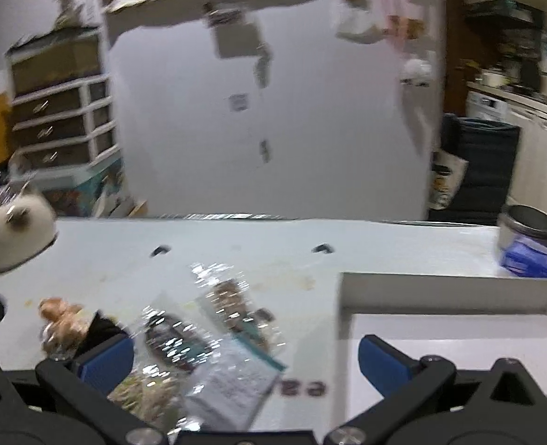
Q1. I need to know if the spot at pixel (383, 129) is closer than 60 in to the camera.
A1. Yep.

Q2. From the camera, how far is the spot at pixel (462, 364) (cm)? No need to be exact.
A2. Depth: 31 cm.

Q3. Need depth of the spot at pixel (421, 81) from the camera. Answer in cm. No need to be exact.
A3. It's roughly 97 cm from the lens.

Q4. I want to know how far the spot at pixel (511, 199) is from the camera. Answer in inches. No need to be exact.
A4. The spot at pixel (511, 199) sits about 84 in away.

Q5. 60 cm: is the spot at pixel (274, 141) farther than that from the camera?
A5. Yep.

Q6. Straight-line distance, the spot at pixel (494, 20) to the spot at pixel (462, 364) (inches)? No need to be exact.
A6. Looks like 126 in.

